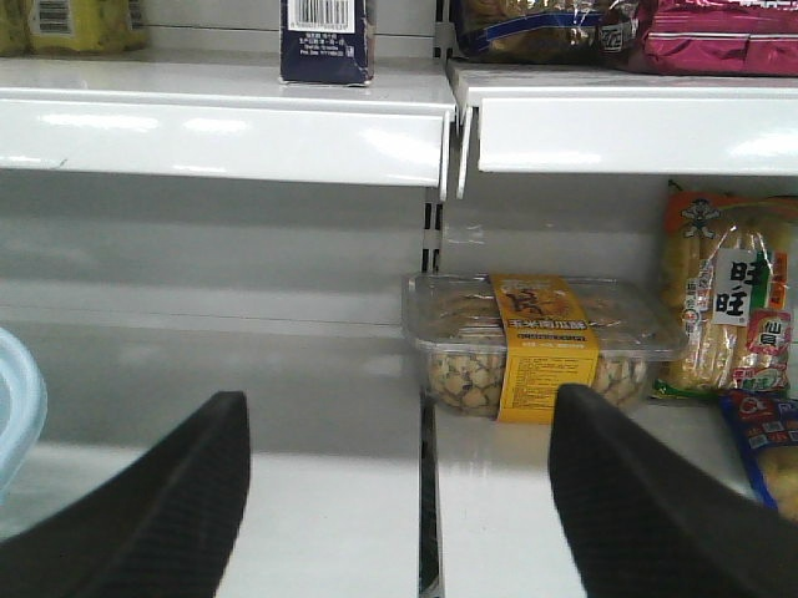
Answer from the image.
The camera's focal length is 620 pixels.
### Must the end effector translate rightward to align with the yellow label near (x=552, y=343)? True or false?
true

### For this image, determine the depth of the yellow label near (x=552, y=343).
Its depth is about 19.6 inches.

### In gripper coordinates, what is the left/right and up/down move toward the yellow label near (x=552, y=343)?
It's 5.0 inches to the right and 6.2 inches down.

